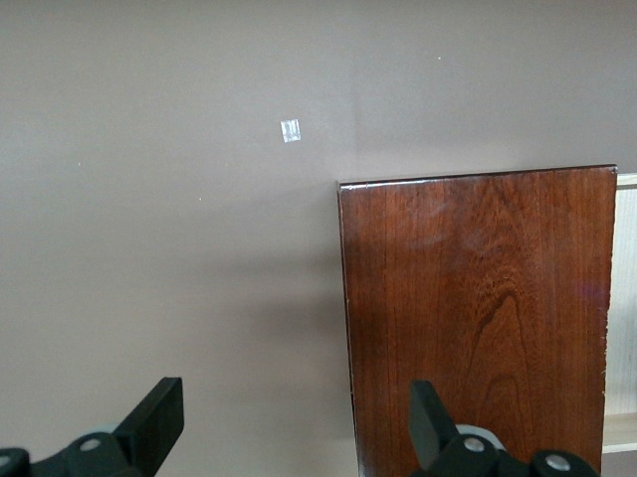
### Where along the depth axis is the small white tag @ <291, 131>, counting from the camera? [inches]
Approximately 22 in

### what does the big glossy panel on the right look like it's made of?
polished wood, or a wood-look finish

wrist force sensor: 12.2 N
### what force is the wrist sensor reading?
the wrist force sensor reads 12.2 N.

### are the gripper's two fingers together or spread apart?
spread apart

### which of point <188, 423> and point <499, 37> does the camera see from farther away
Point <188, 423>

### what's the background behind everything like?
a plain greyish-beige surface

